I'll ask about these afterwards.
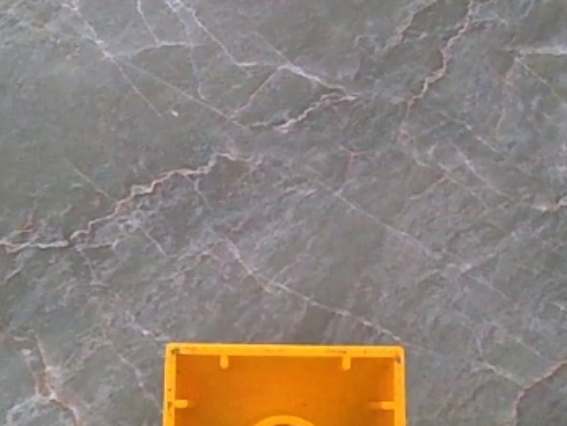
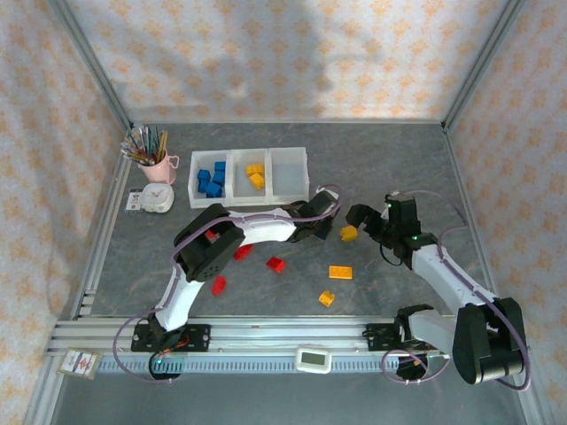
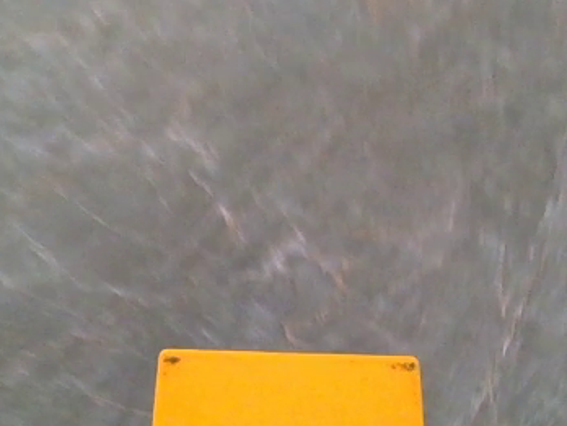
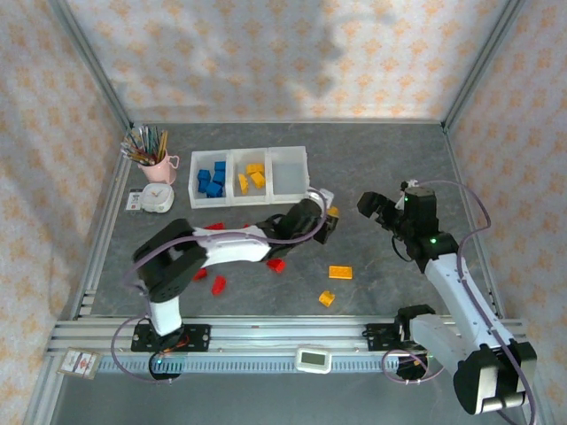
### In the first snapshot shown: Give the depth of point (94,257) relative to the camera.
0.111 m

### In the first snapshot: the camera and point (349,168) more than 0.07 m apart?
yep

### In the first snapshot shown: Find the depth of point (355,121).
0.120 m

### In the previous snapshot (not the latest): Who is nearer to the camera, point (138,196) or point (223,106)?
point (138,196)

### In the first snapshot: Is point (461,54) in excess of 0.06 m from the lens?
yep

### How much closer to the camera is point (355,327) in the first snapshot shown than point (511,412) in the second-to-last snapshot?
0.117 m

